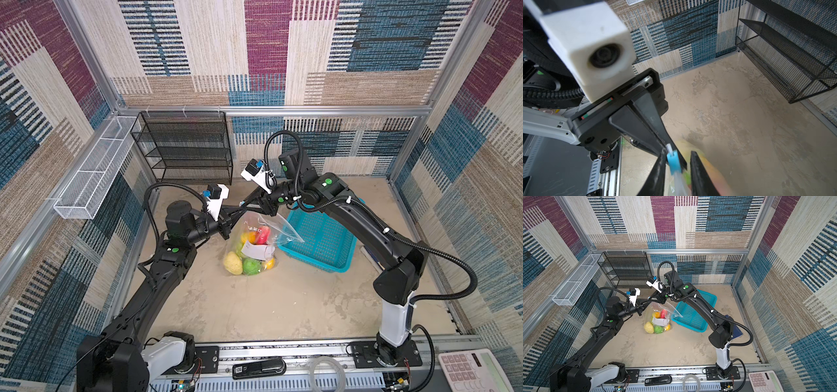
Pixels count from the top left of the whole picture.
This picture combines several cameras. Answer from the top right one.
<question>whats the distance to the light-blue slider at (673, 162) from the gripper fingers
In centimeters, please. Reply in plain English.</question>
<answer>The light-blue slider at (673, 162) lies roughly 0.4 cm from the fingertips.</answer>
